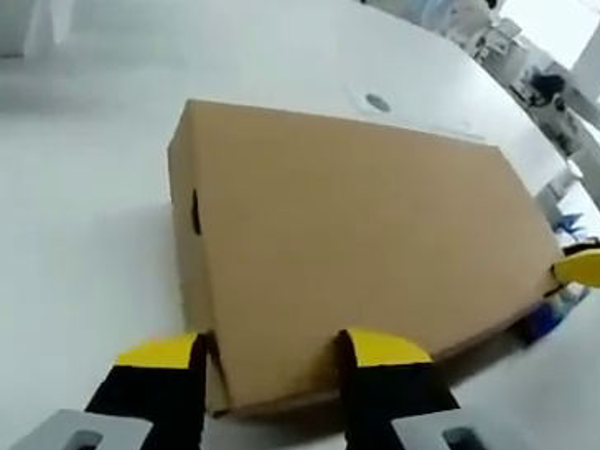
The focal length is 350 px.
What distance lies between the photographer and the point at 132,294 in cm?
19.6

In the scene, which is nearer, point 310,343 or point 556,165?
point 310,343

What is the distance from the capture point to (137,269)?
20.6 centimetres

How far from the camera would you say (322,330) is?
128 millimetres

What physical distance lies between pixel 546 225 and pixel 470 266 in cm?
14.4

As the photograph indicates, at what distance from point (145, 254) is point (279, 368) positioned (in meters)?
0.141

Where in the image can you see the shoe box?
[358,239]

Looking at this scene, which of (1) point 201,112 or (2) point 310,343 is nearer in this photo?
(2) point 310,343

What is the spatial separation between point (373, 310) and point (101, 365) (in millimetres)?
149

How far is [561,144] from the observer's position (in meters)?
3.232

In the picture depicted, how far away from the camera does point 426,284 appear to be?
0.528ft

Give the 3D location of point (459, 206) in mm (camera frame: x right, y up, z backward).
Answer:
(100, 9, -203)

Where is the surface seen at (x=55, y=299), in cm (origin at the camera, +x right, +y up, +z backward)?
(-14.5, -5.0, -17.1)

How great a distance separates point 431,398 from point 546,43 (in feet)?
17.583

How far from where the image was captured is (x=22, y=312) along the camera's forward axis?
156 mm

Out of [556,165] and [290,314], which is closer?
[290,314]

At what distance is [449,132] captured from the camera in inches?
19.99

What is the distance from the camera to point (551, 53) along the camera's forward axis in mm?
3401
